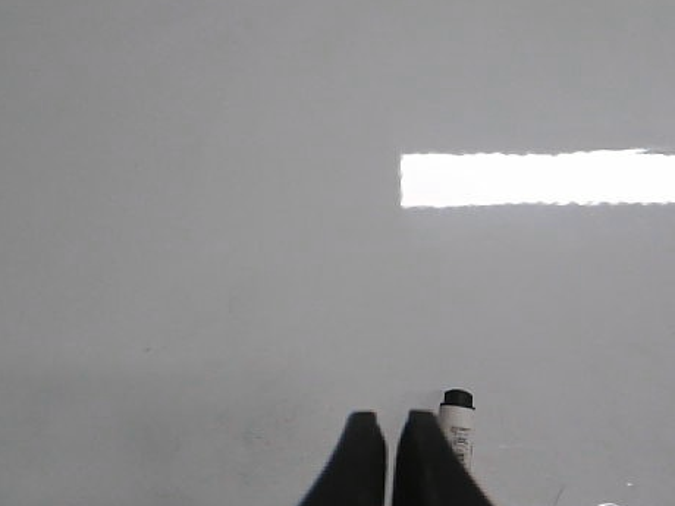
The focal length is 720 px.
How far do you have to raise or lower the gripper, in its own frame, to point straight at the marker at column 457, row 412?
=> 10.3cm down
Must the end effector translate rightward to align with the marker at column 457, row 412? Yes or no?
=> Yes
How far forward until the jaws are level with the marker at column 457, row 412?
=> 17.6cm
